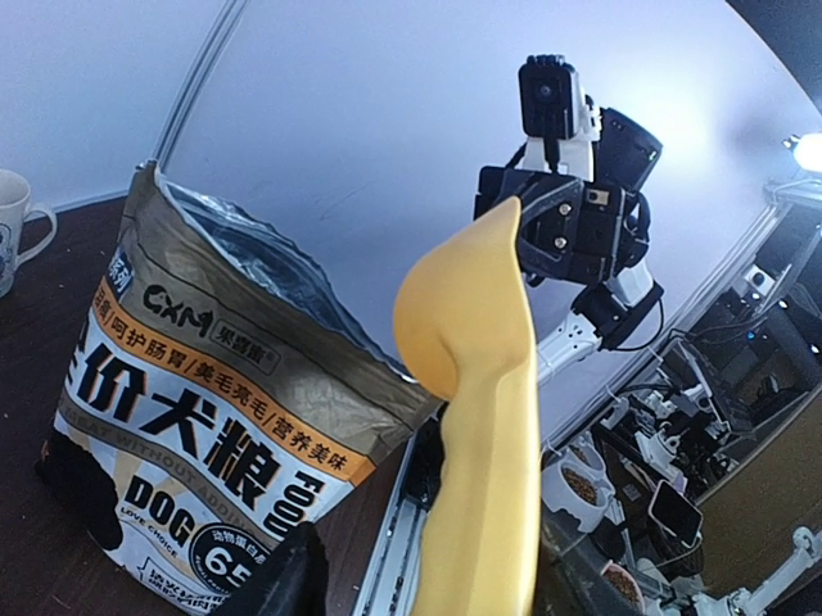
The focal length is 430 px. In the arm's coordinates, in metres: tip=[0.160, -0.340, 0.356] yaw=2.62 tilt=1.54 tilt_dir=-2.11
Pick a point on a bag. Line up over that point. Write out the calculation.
Bag: pixel (229, 403)
Spot straight below the gripper: (427, 544)
Offset right in the image: about -0.064 m
Offset up in the image: about 0.118 m
Image right, in the arm's axes = (cos(yaw), sin(yaw)) = (cos(2.62), sin(2.62)) = (-0.867, 0.498)
Image up, in the arm's axes = (-sin(yaw), cos(yaw)) = (-0.498, -0.867)
Move = offset right * image right + offset up * image up = -0.064 * (-0.867, 0.498) + 0.118 * (-0.498, -0.867) = (-0.003, -0.134) m
New position = tip + move = (0.160, -0.340) + (-0.003, -0.134) = (0.157, -0.474) m
Distance to move = sqrt((-0.003)^2 + (-0.134)^2) = 0.134 m
Lined up to begin with (within 0.02 m)? 0.134 >= 0.02, so no
